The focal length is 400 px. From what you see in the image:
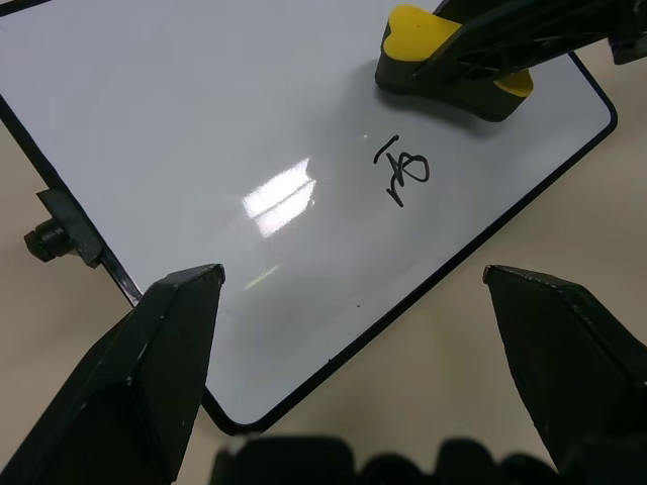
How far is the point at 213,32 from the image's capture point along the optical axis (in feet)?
0.59

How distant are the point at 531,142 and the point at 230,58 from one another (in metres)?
0.16

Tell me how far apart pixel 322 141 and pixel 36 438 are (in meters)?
0.15

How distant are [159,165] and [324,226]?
0.238 feet

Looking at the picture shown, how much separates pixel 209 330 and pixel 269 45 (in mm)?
145

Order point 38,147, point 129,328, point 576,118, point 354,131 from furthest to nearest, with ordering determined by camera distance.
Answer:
1. point 576,118
2. point 354,131
3. point 38,147
4. point 129,328

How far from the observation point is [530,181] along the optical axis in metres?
0.21

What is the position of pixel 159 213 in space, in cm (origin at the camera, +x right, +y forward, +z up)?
(-6.5, 15.8, 1.3)

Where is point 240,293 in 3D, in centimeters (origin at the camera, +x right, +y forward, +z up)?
(-3.3, 16.0, -1.9)

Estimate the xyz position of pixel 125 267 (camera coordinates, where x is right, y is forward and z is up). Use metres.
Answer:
(-0.075, 0.152, -0.008)

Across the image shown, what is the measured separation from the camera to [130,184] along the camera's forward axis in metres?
0.16

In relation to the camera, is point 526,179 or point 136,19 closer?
point 136,19

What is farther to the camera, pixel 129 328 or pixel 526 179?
pixel 526 179

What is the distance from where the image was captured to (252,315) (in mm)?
159

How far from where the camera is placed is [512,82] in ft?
0.55

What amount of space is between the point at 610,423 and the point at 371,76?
0.579 ft

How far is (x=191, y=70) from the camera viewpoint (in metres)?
0.17

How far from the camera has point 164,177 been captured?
0.530ft

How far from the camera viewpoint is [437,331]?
0.17 m

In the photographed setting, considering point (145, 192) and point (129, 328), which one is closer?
point (129, 328)

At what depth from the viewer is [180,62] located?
0.567 ft

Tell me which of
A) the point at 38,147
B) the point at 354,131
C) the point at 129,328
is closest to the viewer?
the point at 129,328

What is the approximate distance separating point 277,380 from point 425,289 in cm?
7.6
